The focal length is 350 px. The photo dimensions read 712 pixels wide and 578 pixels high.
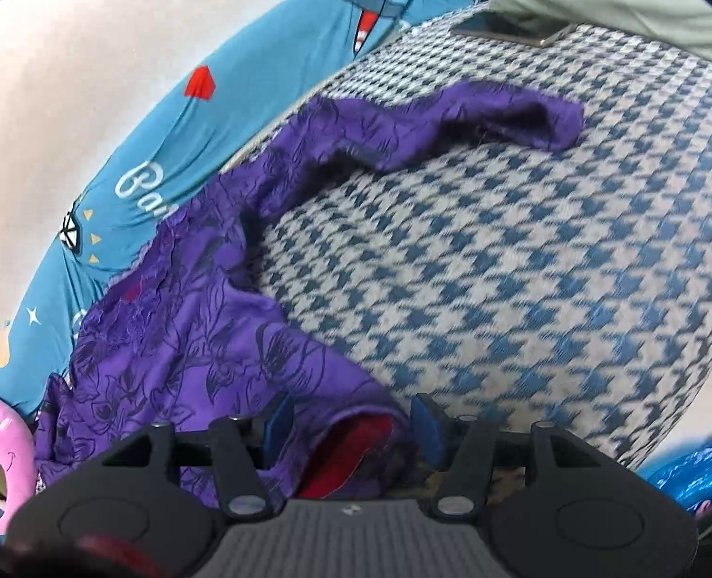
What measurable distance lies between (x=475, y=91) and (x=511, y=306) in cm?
17.1

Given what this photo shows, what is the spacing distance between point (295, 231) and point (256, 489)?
0.268 meters

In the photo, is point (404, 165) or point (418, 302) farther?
point (404, 165)

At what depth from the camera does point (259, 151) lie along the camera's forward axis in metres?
0.482

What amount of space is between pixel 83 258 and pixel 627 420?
0.699m

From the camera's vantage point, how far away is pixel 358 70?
0.457 metres

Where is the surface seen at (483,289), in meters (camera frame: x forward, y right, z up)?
(0.181, 0.068, 0.001)

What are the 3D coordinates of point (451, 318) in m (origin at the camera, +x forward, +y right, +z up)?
(0.182, 0.051, -0.015)

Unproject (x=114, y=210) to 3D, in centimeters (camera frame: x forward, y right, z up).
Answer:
(47.0, -39.0, 13.6)

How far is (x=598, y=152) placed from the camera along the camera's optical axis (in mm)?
182

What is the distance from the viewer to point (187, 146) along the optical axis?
0.471 meters

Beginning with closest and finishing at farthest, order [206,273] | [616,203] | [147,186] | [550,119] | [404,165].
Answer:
[616,203] → [550,119] → [404,165] → [206,273] → [147,186]

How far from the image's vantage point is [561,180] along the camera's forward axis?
18.8 centimetres

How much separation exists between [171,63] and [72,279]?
41.8 centimetres

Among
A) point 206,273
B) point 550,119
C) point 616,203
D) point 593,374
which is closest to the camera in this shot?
point 593,374

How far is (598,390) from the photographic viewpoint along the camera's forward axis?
0.420 feet

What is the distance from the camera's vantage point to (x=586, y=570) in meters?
0.031

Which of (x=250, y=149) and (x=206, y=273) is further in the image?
(x=250, y=149)

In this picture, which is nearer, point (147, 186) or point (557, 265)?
point (557, 265)

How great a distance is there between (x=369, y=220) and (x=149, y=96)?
0.518m

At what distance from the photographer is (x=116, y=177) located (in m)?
0.455

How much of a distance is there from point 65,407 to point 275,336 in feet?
1.328

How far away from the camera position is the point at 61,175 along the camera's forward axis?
0.462 metres
